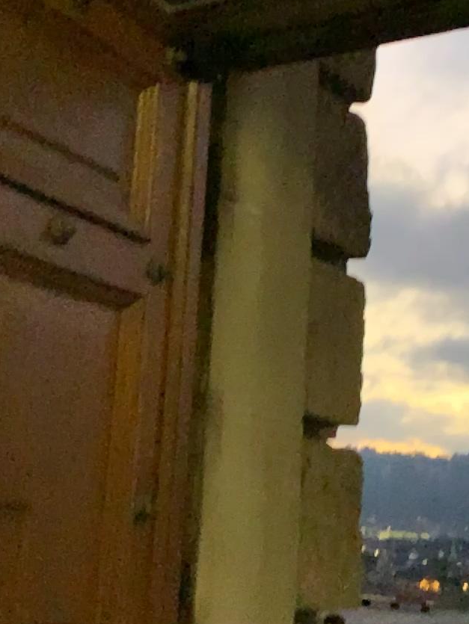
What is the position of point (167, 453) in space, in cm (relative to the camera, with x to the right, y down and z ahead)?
(-15, 31, 266)

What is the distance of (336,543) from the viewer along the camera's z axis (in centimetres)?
333

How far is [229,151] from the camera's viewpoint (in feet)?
9.67

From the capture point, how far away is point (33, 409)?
2272 mm

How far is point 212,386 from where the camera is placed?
9.29 ft

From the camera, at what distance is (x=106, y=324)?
2488mm

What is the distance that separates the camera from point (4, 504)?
219cm

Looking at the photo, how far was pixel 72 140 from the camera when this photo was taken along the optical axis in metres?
2.39

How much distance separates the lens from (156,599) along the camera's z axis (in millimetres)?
2606

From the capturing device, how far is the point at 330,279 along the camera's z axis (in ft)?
11.0
